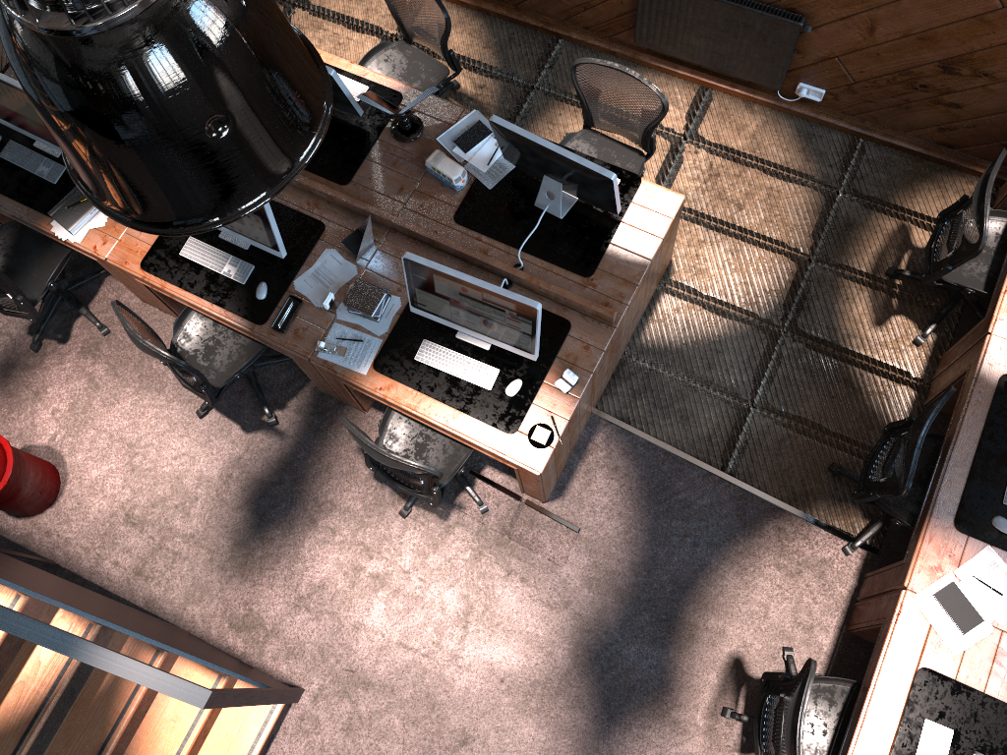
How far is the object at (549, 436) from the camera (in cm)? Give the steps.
Edge pixels: (528, 441), (557, 428)
Physical span ≈ 15.5 cm
Span in pixels = √((557 - 528)² + (441 - 428)²) = 32 px
Focal length ≈ 870 px
Distance from the camera = focal length × physical span / span in pixels = 870 × 15.5 / 32 = 421.4 cm
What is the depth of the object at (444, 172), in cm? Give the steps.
Edge pixels: (428, 156), (466, 184)
Physical span ≈ 26.3 cm
Span in pixels = √((466 - 428)² + (184 - 156)²) = 47 px
Distance from the camera = focal length × physical span / span in pixels = 870 × 26.3 / 47 = 486.8 cm
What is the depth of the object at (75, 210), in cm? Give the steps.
Edge pixels: (56, 234), (91, 202)
Physical span ≈ 27.1 cm
Span in pixels = √((91 - 56)² + (234 - 202)²) = 47 px
Distance from the camera = focal length × physical span / span in pixels = 870 × 27.1 / 47 = 501.6 cm
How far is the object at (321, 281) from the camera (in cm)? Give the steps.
Edge pixels: (345, 259), (307, 298)
Physical span ≈ 29.7 cm
Span in pixels = √((345 - 307)² + (298 - 259)²) = 54 px
Distance from the camera = focal length × physical span / span in pixels = 870 × 29.7 / 54 = 478.5 cm
